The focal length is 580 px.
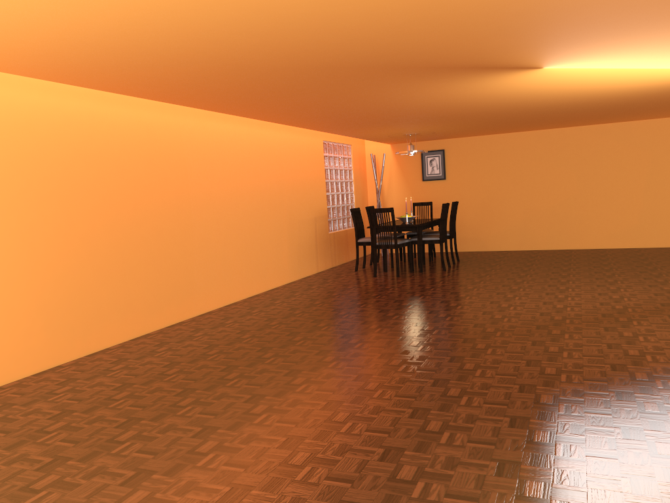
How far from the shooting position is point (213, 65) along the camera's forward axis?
10.2 ft

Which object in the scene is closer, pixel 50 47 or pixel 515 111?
pixel 50 47

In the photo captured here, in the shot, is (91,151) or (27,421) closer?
(27,421)

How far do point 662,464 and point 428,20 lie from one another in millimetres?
1956

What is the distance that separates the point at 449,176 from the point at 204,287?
4846mm

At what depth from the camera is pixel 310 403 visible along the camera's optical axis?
9.13ft

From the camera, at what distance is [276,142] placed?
6544mm

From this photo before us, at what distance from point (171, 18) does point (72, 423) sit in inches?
73.5

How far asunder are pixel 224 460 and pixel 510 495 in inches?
41.5

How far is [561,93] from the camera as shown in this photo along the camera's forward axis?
4.94 m

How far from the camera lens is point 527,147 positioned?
834cm

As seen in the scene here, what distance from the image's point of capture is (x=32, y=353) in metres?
3.58

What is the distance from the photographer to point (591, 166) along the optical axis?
8043 mm

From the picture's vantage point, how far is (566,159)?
816 cm

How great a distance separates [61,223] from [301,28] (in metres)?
2.22

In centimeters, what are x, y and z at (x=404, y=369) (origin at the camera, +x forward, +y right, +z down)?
(322, 39, 65)

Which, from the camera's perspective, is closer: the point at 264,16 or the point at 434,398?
the point at 264,16

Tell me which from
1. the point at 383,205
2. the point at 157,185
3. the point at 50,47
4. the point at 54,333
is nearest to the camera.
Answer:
the point at 50,47

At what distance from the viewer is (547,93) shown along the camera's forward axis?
486 cm

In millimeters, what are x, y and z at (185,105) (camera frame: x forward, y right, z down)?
(4299, -1108, -1084)

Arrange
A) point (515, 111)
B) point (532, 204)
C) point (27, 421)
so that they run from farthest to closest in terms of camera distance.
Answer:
point (532, 204) > point (515, 111) > point (27, 421)

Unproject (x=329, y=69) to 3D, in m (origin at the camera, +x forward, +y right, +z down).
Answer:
(3.40, -0.03, -1.06)

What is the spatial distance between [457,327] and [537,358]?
896mm
